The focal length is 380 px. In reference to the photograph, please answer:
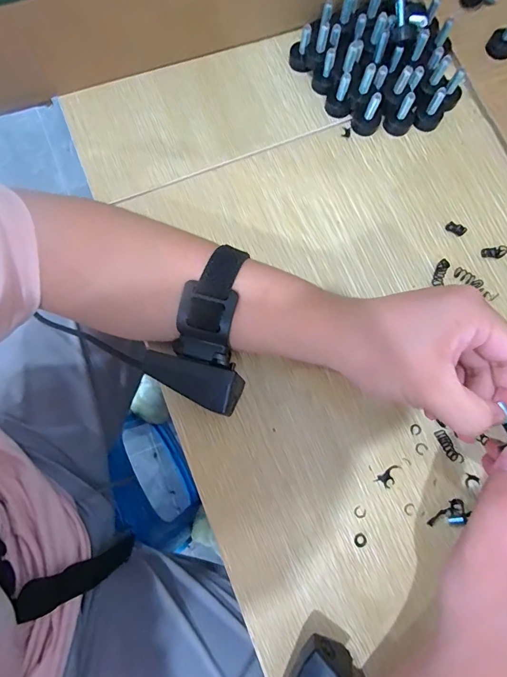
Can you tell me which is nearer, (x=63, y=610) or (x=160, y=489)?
(x=63, y=610)

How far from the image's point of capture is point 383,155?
0.34 m

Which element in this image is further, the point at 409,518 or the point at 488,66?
the point at 488,66

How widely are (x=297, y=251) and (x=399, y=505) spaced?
21.2 cm

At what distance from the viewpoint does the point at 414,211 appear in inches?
12.98

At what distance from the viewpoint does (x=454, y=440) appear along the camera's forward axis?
0.29 meters

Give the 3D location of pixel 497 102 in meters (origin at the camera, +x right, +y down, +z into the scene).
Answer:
(0.227, -0.219, 0.353)

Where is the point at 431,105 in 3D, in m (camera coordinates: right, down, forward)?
(0.155, -0.203, 0.332)

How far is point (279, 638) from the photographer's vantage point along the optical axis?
0.864 ft

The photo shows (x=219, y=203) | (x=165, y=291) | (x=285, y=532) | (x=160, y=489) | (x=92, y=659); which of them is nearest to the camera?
(x=165, y=291)

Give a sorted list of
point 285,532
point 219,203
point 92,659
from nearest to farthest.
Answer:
point 285,532, point 219,203, point 92,659

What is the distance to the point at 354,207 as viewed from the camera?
329mm

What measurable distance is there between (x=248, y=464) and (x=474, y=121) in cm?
36.5

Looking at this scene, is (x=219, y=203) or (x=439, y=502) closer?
(x=439, y=502)

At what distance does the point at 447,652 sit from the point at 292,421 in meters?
0.16

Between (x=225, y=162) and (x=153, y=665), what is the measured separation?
1.585ft

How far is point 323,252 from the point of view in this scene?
318mm

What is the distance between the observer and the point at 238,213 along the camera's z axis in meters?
0.33

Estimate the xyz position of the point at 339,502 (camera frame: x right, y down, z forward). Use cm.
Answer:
(6.4, 12.2, 28.1)

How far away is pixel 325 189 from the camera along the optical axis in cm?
33.3

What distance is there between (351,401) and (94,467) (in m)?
0.33

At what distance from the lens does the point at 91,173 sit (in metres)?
0.33

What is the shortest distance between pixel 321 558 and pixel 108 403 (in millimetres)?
308
